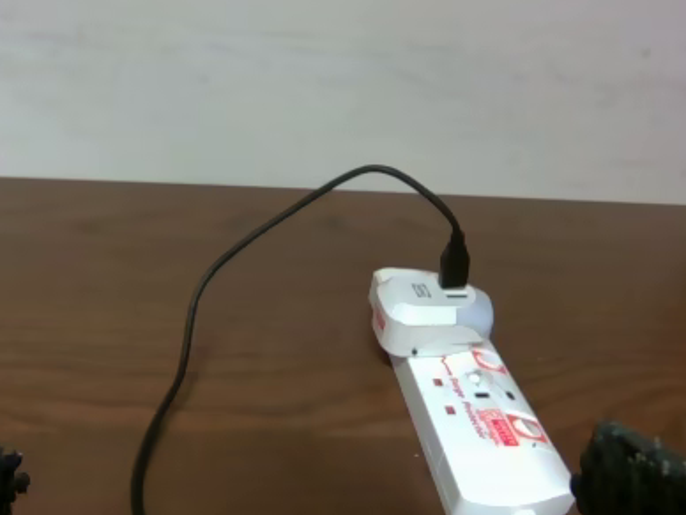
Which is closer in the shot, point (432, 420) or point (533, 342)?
point (432, 420)

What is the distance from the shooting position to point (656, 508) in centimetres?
8.1

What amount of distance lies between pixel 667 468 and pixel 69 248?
469 mm

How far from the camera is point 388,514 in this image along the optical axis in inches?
11.06

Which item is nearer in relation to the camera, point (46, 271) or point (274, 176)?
point (46, 271)

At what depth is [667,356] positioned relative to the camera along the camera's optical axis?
0.432 meters

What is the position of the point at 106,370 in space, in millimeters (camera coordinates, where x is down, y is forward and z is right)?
(70, 341, -147)

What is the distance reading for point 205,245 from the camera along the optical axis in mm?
494

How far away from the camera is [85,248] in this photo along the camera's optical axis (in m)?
0.464

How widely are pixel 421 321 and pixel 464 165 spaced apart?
13.53 inches

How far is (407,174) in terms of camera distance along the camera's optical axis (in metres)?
0.637

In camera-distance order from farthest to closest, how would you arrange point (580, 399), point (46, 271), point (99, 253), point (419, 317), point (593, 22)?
point (593, 22) > point (99, 253) > point (46, 271) > point (580, 399) > point (419, 317)

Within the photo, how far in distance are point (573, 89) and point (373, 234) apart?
26.5cm

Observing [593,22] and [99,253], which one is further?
[593,22]

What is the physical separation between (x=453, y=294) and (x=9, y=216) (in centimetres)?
40.2

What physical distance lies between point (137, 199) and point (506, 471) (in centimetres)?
42.7

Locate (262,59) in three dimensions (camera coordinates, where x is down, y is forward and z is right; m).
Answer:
(-0.191, 0.554, -0.079)

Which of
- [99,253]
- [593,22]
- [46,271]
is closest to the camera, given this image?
[46,271]

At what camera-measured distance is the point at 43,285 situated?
1.346 feet

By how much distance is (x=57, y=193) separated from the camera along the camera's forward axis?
21.56 inches

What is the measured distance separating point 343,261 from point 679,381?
255 millimetres

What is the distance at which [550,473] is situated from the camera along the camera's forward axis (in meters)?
0.285

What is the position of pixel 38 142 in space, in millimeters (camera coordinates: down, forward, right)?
(-118, 555, -310)
